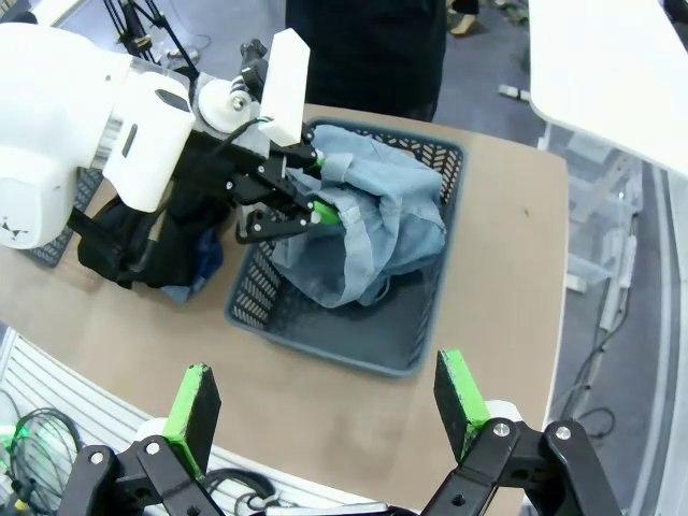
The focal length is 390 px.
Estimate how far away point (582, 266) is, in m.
1.34
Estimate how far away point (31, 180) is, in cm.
17.2
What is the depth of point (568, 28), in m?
0.78
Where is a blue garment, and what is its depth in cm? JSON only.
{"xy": [383, 192], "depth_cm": 35.9}
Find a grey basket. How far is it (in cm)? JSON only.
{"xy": [385, 338], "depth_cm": 51.0}
